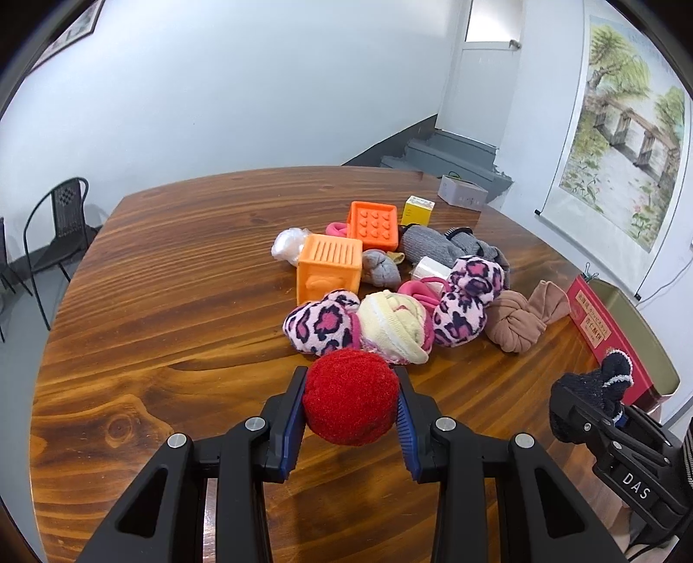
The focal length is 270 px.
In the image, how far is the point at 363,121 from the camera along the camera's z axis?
163.8 cm

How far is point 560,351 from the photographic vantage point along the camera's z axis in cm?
25.0

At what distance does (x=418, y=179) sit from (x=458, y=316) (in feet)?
2.239

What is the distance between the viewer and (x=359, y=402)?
9.1 centimetres

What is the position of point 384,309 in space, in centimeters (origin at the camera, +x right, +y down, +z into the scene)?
(2.5, 0.3, 19.1)

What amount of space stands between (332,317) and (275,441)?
127mm

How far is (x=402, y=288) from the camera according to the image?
9.88 inches

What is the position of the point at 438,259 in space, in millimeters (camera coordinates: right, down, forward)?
(101, -52, 289)

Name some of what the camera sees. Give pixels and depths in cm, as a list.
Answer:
- tan knotted sock (518, 325): 21.8 cm
- cream sock roll (394, 327): 18.3 cm
- wooden table (182, 303): 23.1 cm
- fuzzy red ball (350, 396): 9.1 cm

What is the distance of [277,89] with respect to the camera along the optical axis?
125.5cm

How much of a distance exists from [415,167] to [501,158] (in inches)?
26.93

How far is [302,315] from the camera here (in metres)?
0.194

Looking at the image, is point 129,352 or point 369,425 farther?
point 129,352

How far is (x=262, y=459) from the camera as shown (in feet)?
0.207

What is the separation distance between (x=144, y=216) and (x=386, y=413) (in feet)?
1.739

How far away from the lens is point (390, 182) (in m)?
0.652

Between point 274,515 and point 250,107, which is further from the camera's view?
point 250,107

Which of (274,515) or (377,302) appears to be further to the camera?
(377,302)
